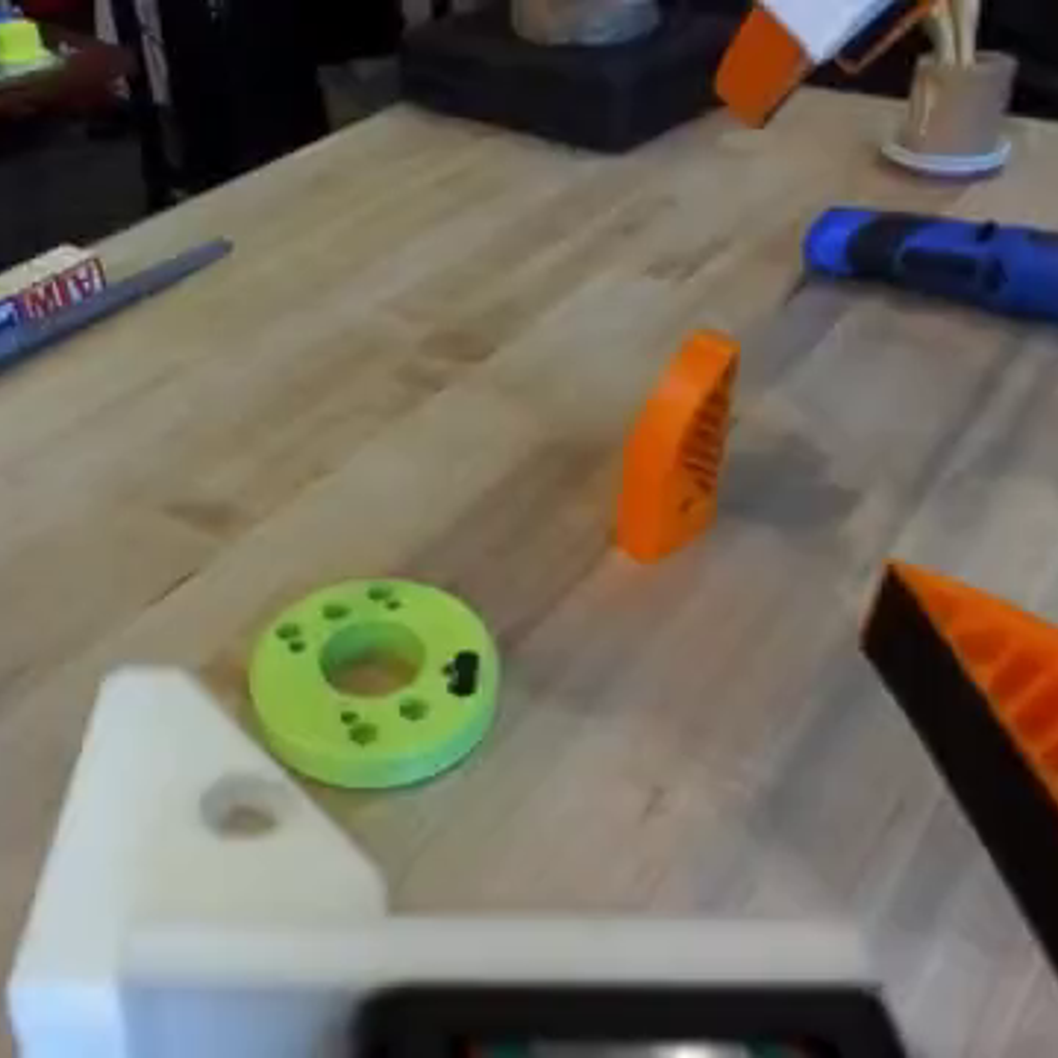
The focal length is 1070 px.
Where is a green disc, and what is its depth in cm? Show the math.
Location: (377, 656)
Endpoints: (251, 683), (495, 683)
Span in pixels = 495 - 251 = 244 px
Real span: about 8.6 cm
Depth = focal length * real span / span in pixels = 1070 * 8.6 / 244 = 37.7 cm
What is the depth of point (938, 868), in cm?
32.3
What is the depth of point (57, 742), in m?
0.387
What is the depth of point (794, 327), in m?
0.583
